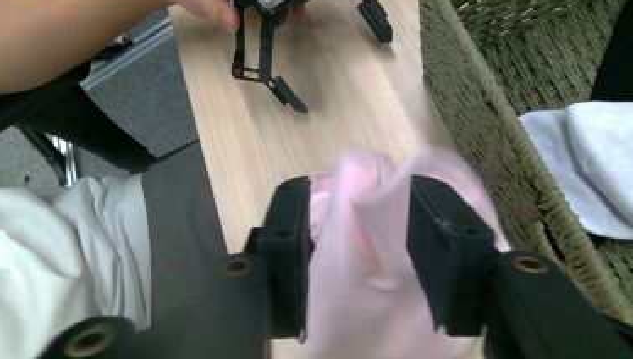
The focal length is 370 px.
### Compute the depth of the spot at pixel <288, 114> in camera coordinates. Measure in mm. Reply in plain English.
344 mm.

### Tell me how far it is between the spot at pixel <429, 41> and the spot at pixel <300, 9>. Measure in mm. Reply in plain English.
They're about 156 mm apart.

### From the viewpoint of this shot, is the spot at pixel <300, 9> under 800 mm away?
yes

